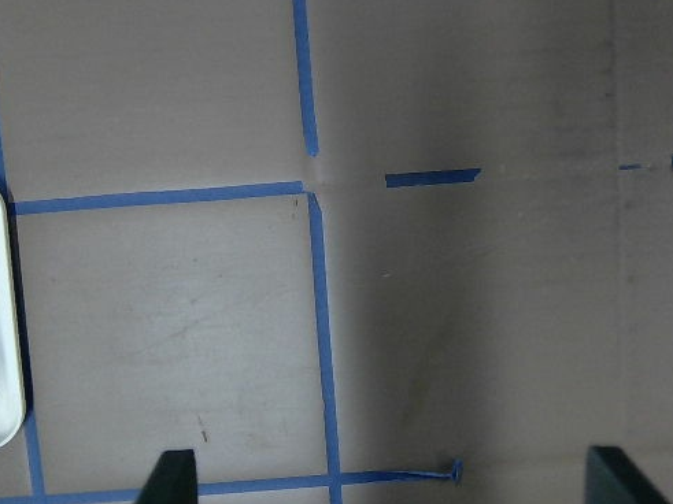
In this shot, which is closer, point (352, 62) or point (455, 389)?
point (352, 62)

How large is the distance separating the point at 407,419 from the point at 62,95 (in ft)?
1.217

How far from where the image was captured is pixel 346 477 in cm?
52.6

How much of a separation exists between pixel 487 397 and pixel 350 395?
11.1 cm

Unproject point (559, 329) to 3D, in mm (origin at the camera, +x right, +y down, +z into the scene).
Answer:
(179, 62, 507)

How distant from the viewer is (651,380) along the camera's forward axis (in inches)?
20.20

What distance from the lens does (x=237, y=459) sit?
525mm

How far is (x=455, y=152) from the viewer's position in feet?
1.597

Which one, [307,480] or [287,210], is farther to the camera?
[307,480]

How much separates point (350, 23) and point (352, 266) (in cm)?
18.6

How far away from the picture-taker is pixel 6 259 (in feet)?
1.618

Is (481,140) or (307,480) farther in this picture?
(307,480)

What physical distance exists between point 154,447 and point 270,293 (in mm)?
158

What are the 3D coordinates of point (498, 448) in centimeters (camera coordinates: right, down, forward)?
(13.2, 16.0, 52.2)

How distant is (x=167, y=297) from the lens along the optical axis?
0.505 metres

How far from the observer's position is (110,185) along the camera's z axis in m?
0.491

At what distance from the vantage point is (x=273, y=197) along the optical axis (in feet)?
1.616

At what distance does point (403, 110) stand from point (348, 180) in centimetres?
6.8

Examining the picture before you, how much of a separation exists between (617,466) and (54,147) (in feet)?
1.527

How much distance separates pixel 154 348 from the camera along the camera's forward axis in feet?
1.676

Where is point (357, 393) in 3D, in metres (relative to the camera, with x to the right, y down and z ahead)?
(0.017, 0.114, 0.516)
